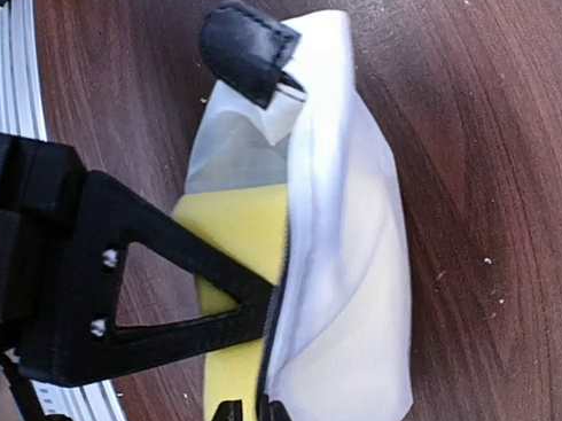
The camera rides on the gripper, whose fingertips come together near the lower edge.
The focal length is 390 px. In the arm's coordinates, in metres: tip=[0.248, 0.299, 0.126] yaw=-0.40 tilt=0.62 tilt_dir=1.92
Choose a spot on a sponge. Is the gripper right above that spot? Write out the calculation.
Sponge: pixel (242, 221)
Spot straight below the gripper: (344, 316)
Gap right in the image ≈ -0.016 m
Gap up in the image ≈ 0.051 m
Image right, in the arm's axes = (cos(yaw), sin(yaw)) = (cos(-0.40), sin(-0.40)) = (0.921, -0.389)
Image up, in the arm's axes = (-sin(yaw), cos(yaw)) = (0.389, 0.921)
Move = gap right · image right + gap up · image up = -0.016 · (0.921, -0.389) + 0.051 · (0.389, 0.921) = (0.005, 0.053) m
New position = tip + move = (0.248, 0.299) + (0.005, 0.053) = (0.253, 0.352) m
Length of the move = √(0.005² + 0.053²) = 0.053 m
Lined up (within 0.02 m)? 0.053 ≥ 0.02, so no
